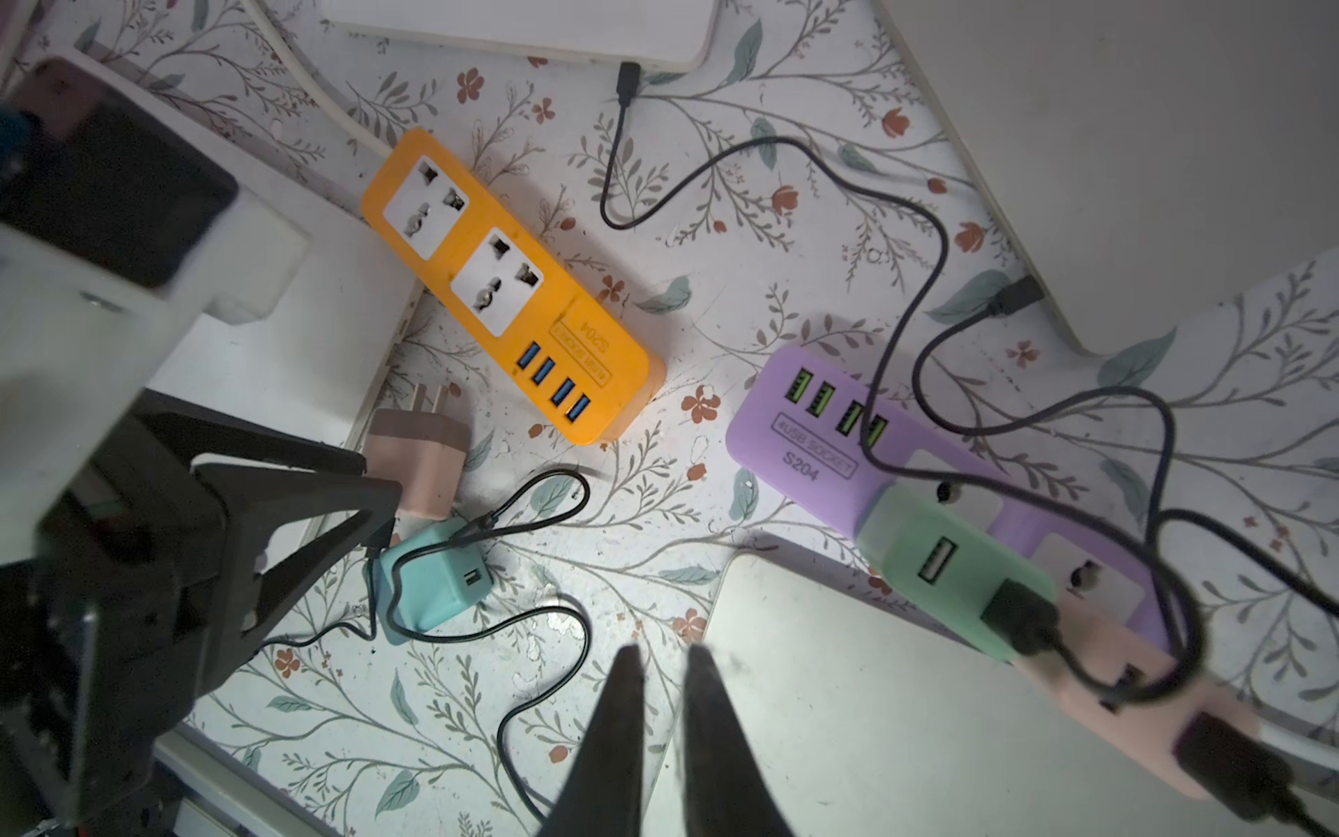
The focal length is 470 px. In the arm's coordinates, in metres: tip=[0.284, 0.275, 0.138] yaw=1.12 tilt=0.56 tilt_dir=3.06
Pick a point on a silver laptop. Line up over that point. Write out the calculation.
Silver laptop: pixel (870, 709)
Spot straight below the gripper: (726, 545)
Error right in the image ~ 0.059 m
Error up in the image ~ -0.058 m
Image right, in the arm's axes = (cos(yaw), sin(yaw)) = (cos(1.12), sin(1.12)) = (0.436, 0.900)
Image up, in the arm's axes = (-sin(yaw), cos(yaw)) = (-0.900, 0.436)
Move = error right * image right + error up * image up = 0.059 * (0.436, 0.900) + (-0.058) * (-0.900, 0.436) = (0.078, 0.028) m
Goal = tip + move = (0.284, 0.275) + (0.078, 0.028) = (0.362, 0.303) m
Distance to move = sqrt(0.078**2 + 0.028**2) = 0.083 m
Lined up to begin with (within 0.02 m)? 0.083 >= 0.02, so no
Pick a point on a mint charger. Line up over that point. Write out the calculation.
Mint charger: pixel (943, 573)
Spot straight below the gripper: (726, 545)
Error right in the image ~ 0.066 m
Error up in the image ~ 0.012 m (as if seen from straight overhead; perspective puts the point's pixel below the landing spot)
Image right, in the arm's axes = (cos(yaw), sin(yaw)) = (cos(1.12), sin(1.12)) = (0.436, 0.900)
Image up, in the arm's axes = (-sin(yaw), cos(yaw)) = (-0.900, 0.436)
Move = error right * image right + error up * image up = 0.066 * (0.436, 0.900) + 0.012 * (-0.900, 0.436) = (0.018, 0.065) m
Goal = tip + move = (0.284, 0.275) + (0.018, 0.065) = (0.302, 0.340) m
Distance to move = sqrt(0.018**2 + 0.065**2) = 0.067 m
Lined up to begin with (within 0.02 m)? 0.067 >= 0.02, so no
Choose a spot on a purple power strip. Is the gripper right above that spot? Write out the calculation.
Purple power strip: pixel (796, 448)
Spot straight below the gripper: (726, 545)
Error right in the image ~ 0.030 m
Error up in the image ~ 0.042 m
Image right, in the arm's axes = (cos(yaw), sin(yaw)) = (cos(1.12), sin(1.12)) = (0.436, 0.900)
Image up, in the arm's axes = (-sin(yaw), cos(yaw)) = (-0.900, 0.436)
Move = error right * image right + error up * image up = 0.030 * (0.436, 0.900) + 0.042 * (-0.900, 0.436) = (-0.025, 0.045) m
Goal = tip + move = (0.284, 0.275) + (-0.025, 0.045) = (0.259, 0.320) m
Distance to move = sqrt((-0.025)**2 + 0.045**2) = 0.051 m
Lined up (within 0.02 m)? 0.051 >= 0.02, so no
